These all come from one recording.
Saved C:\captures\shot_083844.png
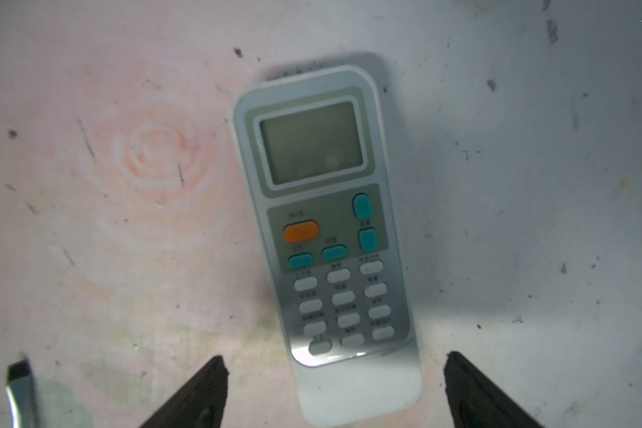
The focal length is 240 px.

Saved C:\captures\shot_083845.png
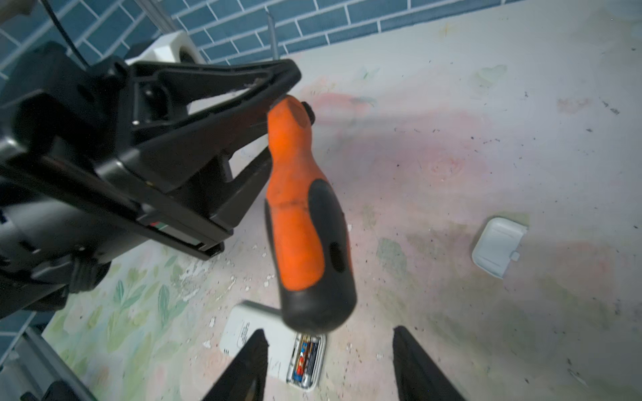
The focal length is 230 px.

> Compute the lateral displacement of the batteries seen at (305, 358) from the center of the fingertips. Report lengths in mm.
21 mm to the left
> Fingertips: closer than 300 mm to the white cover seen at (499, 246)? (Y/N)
Y
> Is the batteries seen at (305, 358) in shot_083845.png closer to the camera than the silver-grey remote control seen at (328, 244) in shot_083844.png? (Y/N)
N
